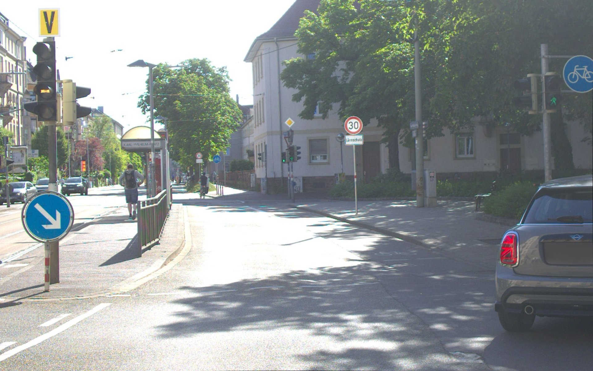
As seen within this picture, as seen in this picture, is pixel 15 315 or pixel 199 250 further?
pixel 199 250

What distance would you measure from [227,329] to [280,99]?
60.2 m

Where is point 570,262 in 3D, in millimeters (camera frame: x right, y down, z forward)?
(2328, 674, 8915)

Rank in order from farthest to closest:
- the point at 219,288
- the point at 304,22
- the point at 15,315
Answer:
the point at 304,22 > the point at 219,288 > the point at 15,315

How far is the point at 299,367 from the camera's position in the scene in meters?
8.28

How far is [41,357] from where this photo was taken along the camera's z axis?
8865mm

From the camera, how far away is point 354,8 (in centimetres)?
6417

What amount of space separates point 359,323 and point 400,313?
35.7 inches

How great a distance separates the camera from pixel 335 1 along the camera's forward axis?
63999 mm

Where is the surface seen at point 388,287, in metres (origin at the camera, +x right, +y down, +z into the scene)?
(1.23, 1.38, 13.91)

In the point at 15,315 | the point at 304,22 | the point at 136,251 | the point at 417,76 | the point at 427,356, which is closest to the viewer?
the point at 427,356

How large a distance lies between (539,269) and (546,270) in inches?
2.5

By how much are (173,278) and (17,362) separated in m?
6.64

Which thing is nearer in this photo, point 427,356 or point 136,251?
point 427,356

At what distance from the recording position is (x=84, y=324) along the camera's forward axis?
10.8 meters

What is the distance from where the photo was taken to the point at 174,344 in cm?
946

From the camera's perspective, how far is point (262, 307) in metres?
11.9

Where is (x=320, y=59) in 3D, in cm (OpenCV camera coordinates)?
(160, -752, 6535)

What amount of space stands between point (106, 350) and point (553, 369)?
3.75 metres

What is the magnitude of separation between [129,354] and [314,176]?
199 feet

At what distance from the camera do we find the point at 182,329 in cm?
1031

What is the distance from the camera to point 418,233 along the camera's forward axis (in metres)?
24.1

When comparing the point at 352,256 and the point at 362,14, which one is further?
the point at 362,14
